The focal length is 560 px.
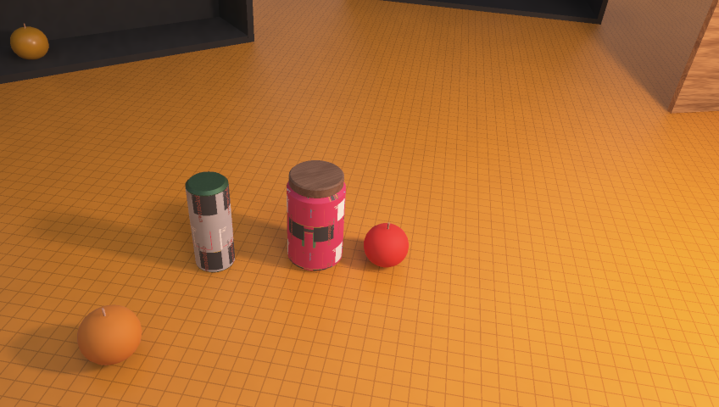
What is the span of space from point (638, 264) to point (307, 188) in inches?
20.12

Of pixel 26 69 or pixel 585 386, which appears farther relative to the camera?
pixel 26 69

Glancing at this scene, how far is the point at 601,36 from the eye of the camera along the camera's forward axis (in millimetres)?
1720

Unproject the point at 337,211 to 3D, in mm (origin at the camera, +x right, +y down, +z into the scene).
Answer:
(-28, 10, 731)

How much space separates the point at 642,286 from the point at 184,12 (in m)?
1.305

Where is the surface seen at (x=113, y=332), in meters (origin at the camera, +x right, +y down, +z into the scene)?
(-0.264, 0.138, 0.603)

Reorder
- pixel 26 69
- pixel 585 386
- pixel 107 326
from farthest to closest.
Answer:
1. pixel 26 69
2. pixel 585 386
3. pixel 107 326

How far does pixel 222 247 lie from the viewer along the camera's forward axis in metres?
0.742

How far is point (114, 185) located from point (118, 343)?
1.277 ft

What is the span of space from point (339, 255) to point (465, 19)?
1239 millimetres

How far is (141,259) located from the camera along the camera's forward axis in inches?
30.61

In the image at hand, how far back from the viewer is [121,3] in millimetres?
1423

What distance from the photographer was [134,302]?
71.3 centimetres

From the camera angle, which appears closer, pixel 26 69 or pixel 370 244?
pixel 370 244

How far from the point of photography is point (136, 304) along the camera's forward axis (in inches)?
27.93

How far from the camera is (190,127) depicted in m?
1.092

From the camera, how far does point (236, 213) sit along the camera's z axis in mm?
877
